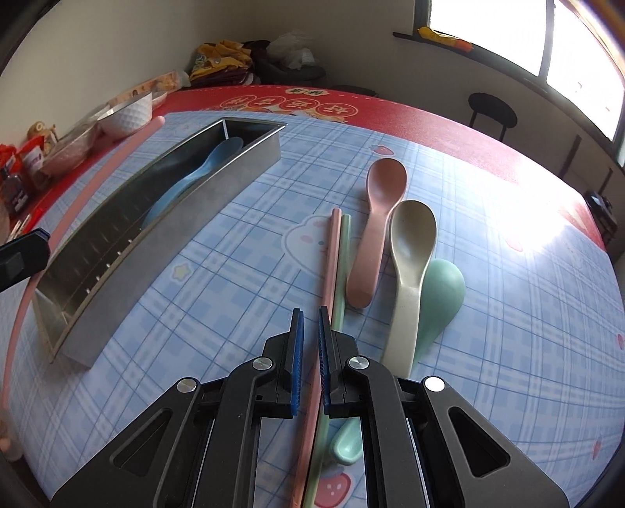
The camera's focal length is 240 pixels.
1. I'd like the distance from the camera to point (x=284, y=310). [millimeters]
142 mm
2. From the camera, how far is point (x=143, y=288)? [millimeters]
145 mm
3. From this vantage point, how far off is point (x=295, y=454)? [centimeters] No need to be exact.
9 cm
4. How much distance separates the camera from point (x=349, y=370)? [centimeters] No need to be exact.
7 cm
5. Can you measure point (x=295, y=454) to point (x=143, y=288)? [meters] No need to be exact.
0.15 m
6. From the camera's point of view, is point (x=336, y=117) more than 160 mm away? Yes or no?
yes
